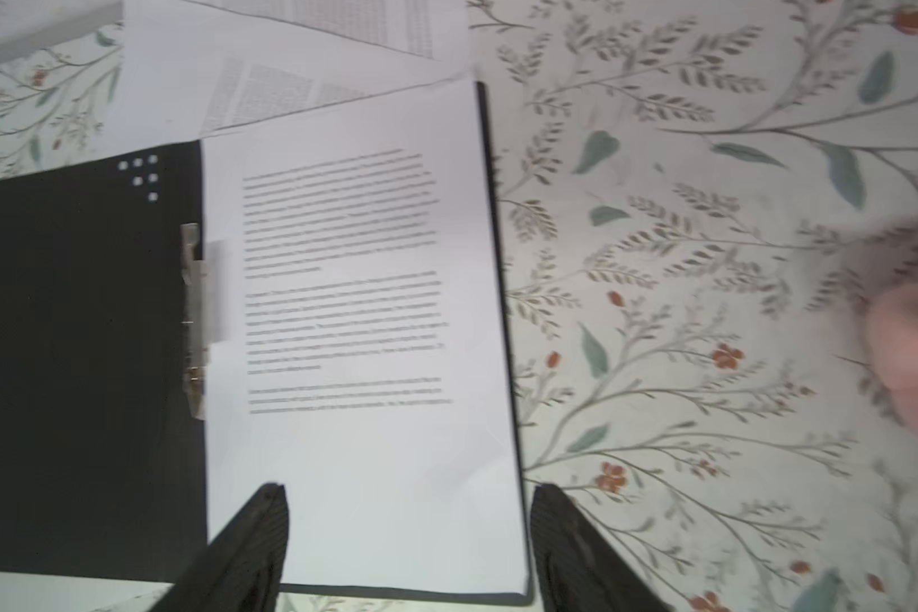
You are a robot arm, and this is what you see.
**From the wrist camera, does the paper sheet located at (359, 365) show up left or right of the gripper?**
Left

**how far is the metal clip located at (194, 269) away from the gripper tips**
26.3 cm

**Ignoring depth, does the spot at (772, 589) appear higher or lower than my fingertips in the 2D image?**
Lower

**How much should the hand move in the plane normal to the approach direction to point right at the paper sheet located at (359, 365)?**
Left: 3.2 cm and down: 6.9 cm

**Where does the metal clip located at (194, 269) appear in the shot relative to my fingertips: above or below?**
Above

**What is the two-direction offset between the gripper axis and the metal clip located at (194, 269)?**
Left: 16.3 cm and down: 2.9 cm

